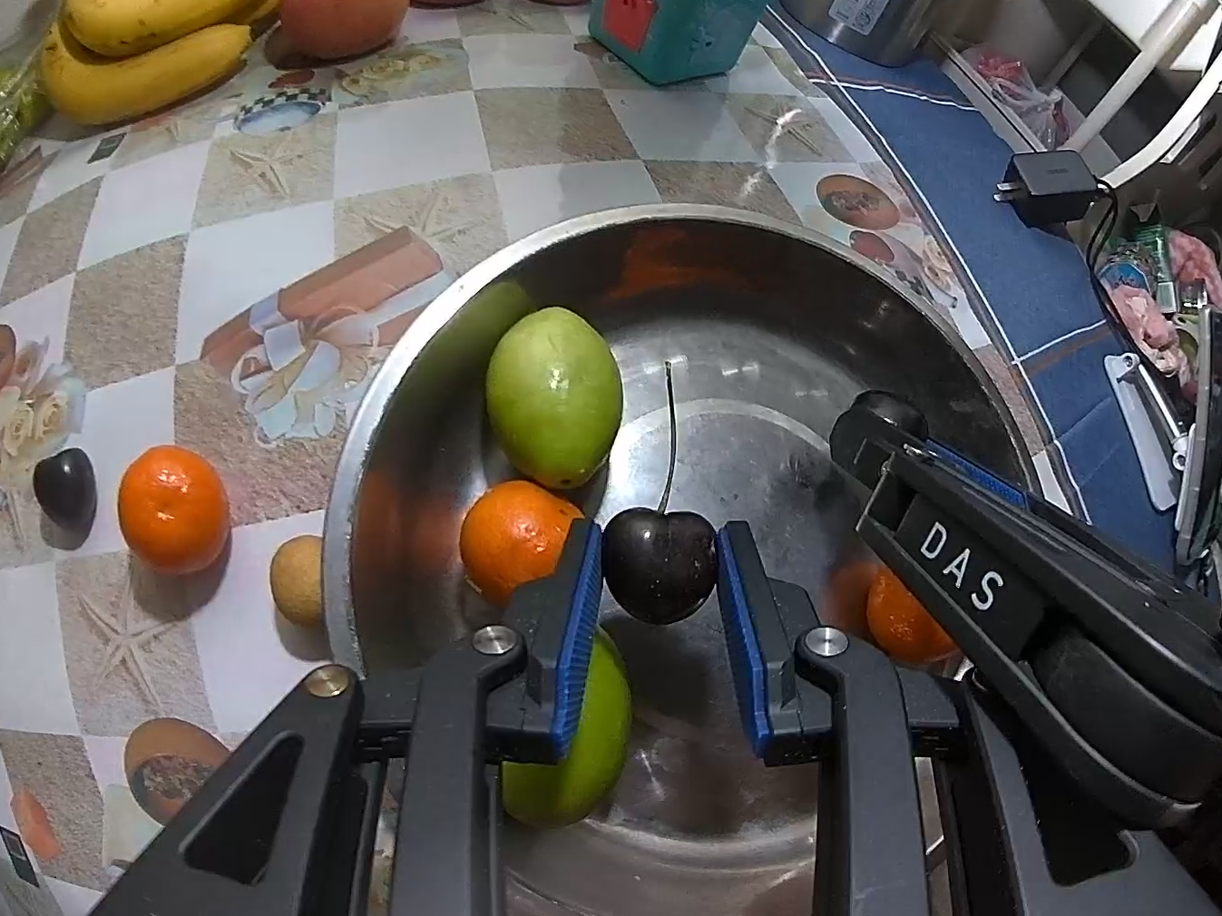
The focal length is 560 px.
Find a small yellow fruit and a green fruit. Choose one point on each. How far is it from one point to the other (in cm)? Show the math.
Small yellow fruit: at (298, 558), depth ≈ 11.7 cm
Green fruit: at (554, 385), depth ≈ 14.4 cm
Gap in the image plane ≈ 7.9 cm
Depth gap = 14.4 - 11.7 = 2.7 cm
Distance = √(gap in the image plane² + depth gap²) = √(7.9² + 2.7²) = 8.3 cm
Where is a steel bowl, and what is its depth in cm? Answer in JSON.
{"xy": [771, 325], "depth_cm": 20.8}
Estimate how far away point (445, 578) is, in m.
0.142
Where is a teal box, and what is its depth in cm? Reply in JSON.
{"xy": [676, 17], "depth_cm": 23.2}
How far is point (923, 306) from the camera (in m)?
0.196
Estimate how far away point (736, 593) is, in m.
0.096
